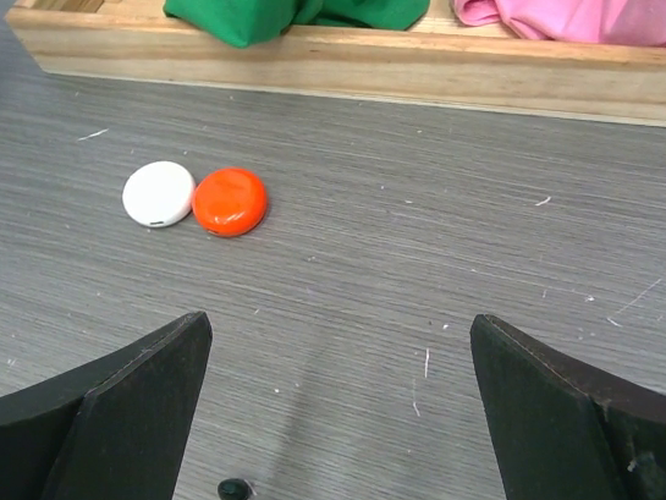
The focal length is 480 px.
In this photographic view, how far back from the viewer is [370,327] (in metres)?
0.280

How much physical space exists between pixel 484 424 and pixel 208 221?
0.669 feet

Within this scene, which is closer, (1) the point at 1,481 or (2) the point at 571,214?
(1) the point at 1,481

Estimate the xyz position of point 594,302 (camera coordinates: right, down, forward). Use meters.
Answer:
(0.152, 0.031, 0.273)

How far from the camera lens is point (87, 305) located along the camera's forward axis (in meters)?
0.307

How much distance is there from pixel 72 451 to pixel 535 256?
0.274 meters

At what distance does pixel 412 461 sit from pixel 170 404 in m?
0.161

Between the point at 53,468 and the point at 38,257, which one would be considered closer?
the point at 53,468

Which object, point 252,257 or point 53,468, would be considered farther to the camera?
point 252,257

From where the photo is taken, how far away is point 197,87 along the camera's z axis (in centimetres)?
40.1

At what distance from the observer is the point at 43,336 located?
0.298m

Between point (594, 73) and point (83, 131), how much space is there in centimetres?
37.9

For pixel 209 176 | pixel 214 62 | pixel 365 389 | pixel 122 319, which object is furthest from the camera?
pixel 214 62

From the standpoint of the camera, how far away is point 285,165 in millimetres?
349

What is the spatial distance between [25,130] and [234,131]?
0.176 meters

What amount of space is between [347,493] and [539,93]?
287mm

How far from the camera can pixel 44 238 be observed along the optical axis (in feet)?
1.106

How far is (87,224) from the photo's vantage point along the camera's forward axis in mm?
340

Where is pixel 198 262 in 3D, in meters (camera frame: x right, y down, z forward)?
(-0.087, 0.008, 0.315)

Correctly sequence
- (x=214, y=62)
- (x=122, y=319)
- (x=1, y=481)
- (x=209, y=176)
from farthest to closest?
(x=214, y=62) > (x=209, y=176) > (x=122, y=319) > (x=1, y=481)

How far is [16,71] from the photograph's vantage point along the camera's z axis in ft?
1.429

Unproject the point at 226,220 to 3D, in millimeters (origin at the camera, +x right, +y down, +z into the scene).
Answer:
(-68, -18, 309)

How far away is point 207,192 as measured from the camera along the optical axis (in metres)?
0.319
